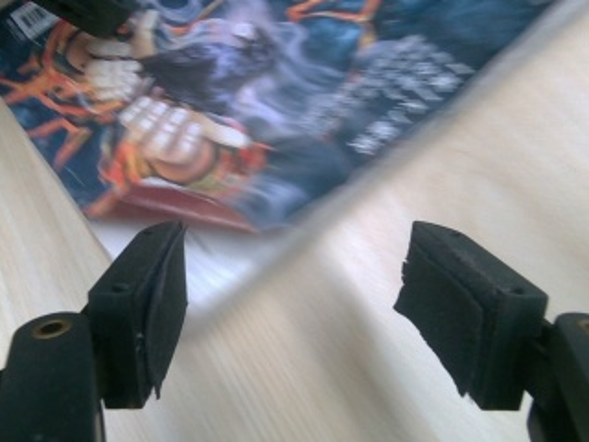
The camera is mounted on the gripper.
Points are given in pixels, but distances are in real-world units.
* **distance from point 394,317 to point 540,113:** 10.5 centimetres
* **depth reading for point 418,26:** 18.3 centimetres
* **point 203,356 range from camera:** 14.2 centimetres
* **less depth (point 486,105 vs point 308,341):** point 308,341
* **point 486,105 / point 308,341 distance:** 12.1 centimetres
* **farther target (point 394,317, point 540,113):** point 540,113
